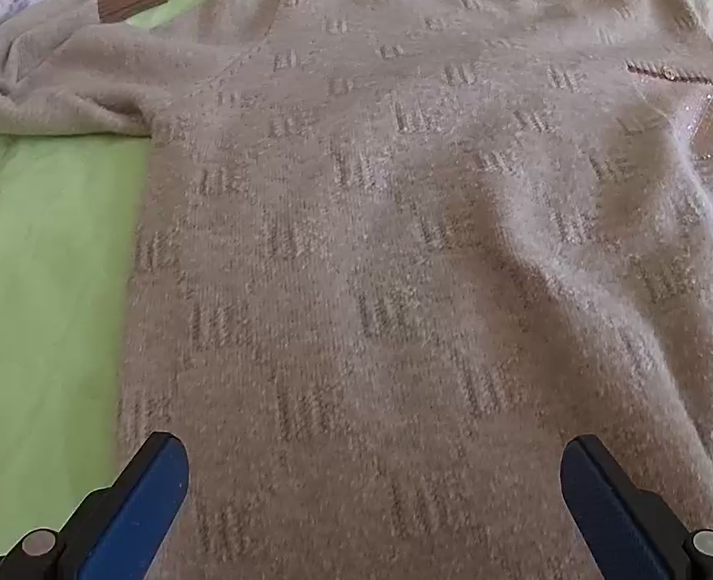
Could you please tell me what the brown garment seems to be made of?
It seems to be made of a soft knitted yarn.
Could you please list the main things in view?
Brown sweater, green fabric, two gripper fingers
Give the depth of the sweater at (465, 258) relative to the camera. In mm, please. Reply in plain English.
The camera is 200 millimeters from the sweater at (465, 258).
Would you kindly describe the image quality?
Fairly clear, slightly soft and grainy
